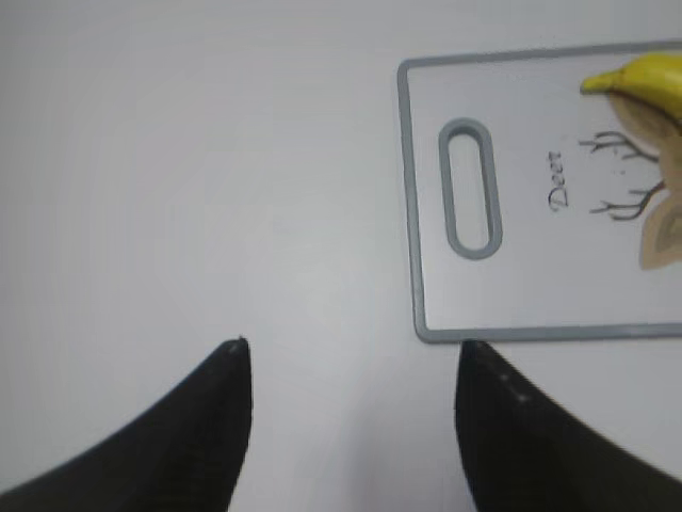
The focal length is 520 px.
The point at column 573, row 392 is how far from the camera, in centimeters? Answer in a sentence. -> Seen from the camera, the point at column 573, row 392 lies at a depth of 35.4 cm.
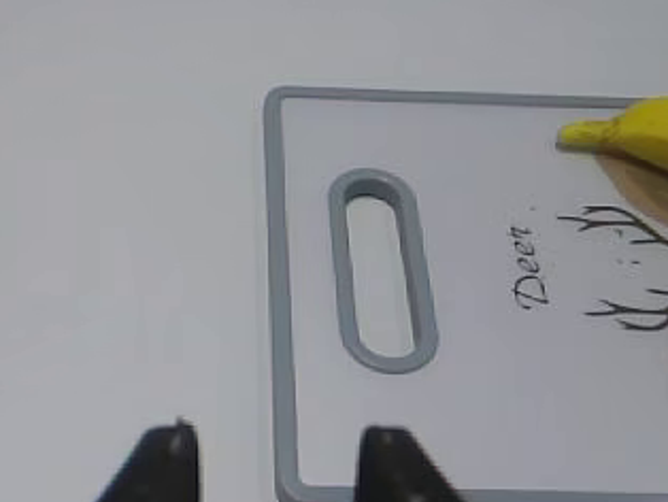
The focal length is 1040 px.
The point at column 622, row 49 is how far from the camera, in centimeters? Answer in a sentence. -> Seen from the camera, the point at column 622, row 49 lies at a depth of 57.9 cm.
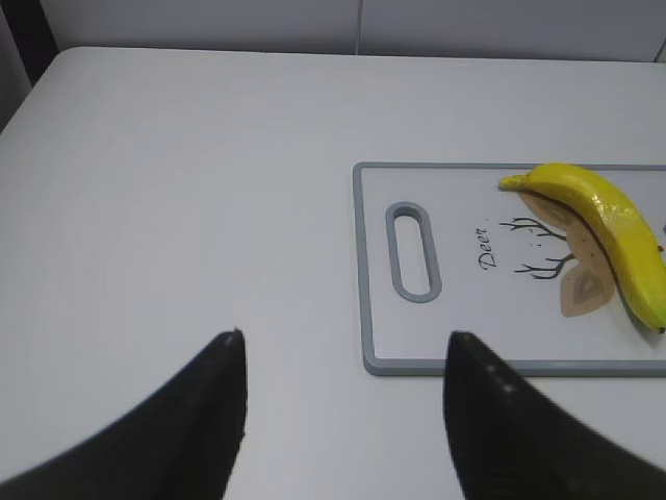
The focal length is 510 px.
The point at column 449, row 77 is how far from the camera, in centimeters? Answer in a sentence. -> Seen from the camera, the point at column 449, row 77 lies at a depth of 64.5 cm.
